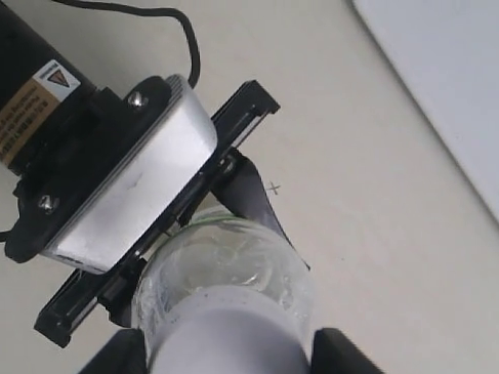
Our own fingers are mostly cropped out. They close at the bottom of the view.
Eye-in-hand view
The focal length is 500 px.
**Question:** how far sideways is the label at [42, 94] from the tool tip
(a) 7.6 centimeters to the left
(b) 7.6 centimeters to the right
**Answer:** a

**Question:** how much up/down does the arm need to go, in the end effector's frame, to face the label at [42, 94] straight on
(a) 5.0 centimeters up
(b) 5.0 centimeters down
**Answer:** a

